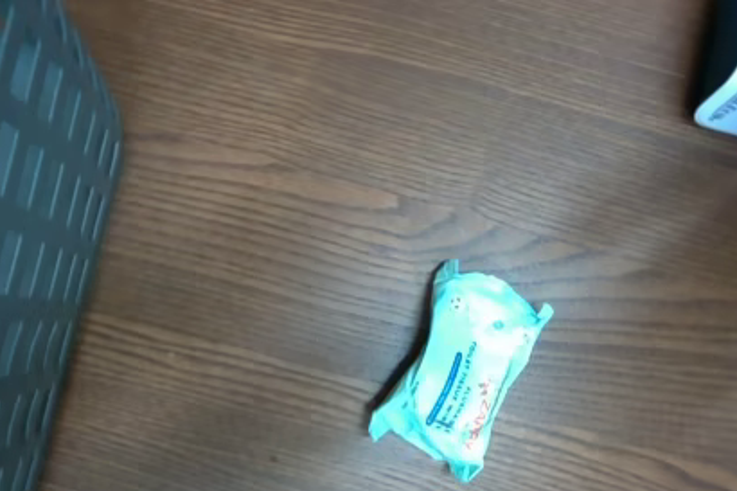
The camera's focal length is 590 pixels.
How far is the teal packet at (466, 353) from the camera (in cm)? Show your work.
True size ≈ 11.7 cm
Edges: (422, 450), (500, 280)
Size in the image = √((500 - 422)² + (450 - 280)²) = 187 px
Depth = focal length × true size / size in the image = 590 × 11.7 / 187 = 36.9 cm
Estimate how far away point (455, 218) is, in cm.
39.0
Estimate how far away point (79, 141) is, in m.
0.292
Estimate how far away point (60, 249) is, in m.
0.302
